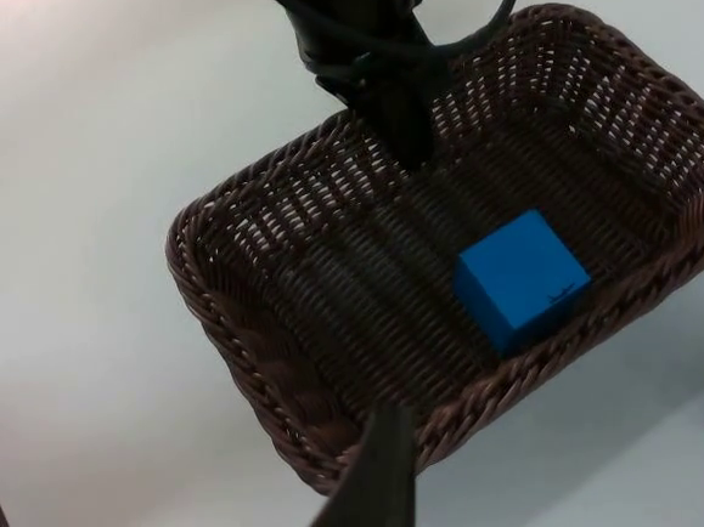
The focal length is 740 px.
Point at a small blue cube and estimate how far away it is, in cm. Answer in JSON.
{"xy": [519, 281], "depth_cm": 37.7}
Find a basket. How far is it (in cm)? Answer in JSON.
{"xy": [311, 266], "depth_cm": 45.0}
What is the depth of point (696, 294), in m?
0.437
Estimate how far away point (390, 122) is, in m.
0.395
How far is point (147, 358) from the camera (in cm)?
43.8
